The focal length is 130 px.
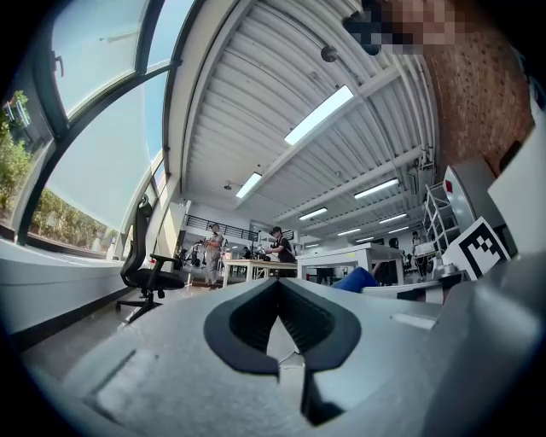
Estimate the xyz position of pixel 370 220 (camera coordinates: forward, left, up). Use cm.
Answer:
(476.0, -404.9, -28.0)

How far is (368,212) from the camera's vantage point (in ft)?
13.820

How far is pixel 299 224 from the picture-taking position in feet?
17.012

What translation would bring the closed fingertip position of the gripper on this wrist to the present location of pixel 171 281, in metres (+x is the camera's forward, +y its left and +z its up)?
(0.739, 0.882, -0.516)

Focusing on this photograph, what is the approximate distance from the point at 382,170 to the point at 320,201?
1944 millimetres

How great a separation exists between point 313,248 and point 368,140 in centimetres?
416.4

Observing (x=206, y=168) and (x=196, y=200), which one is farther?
(x=196, y=200)

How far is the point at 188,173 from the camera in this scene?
3.159 m

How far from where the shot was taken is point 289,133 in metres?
1.796

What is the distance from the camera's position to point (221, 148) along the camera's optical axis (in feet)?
8.000

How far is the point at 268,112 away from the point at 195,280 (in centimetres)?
415.5

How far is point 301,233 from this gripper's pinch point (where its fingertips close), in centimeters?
527.0

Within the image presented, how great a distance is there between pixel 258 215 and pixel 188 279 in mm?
3318

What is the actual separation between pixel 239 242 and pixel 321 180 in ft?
11.769

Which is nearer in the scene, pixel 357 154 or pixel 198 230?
pixel 357 154

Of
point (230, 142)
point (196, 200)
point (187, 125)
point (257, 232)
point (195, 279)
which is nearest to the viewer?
point (187, 125)

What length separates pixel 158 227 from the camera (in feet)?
7.210

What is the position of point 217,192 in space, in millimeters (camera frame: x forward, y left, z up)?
(4011, 1880, 712)

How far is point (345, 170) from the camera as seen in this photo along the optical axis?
9.276 ft

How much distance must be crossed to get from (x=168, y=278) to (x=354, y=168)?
3.753 metres

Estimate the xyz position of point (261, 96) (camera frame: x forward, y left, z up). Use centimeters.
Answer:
(152.6, 20.5, 176.6)

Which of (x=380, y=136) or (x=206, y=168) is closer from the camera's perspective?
(x=380, y=136)

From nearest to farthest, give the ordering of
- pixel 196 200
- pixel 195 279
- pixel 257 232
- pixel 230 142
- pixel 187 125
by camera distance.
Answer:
pixel 187 125 → pixel 230 142 → pixel 195 279 → pixel 196 200 → pixel 257 232

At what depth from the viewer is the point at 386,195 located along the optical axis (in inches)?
135.49

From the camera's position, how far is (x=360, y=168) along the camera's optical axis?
106.53 inches

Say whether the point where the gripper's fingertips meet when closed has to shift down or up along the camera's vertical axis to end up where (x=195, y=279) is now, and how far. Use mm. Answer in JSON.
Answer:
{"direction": "down", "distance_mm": 1741}

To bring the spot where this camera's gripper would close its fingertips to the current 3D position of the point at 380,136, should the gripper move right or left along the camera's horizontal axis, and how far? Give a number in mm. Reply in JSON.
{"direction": "right", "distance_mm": 1964}
